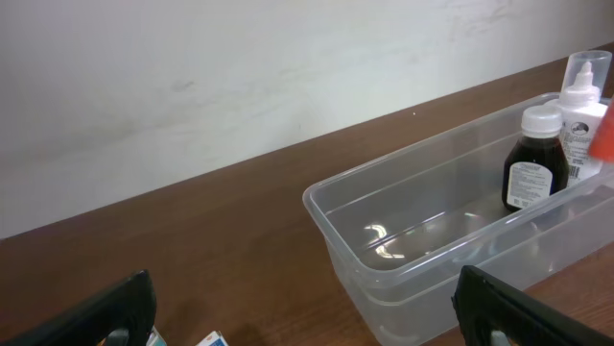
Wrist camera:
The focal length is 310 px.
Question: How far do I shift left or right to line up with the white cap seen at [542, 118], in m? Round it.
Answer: The off-center distance of the white cap seen at [542, 118] from the gripper centerline is 0.21m right.

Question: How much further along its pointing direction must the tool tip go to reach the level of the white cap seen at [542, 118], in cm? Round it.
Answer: Looking down the gripper's axis, the fingertips are behind the white cap seen at [542, 118] by 20cm.

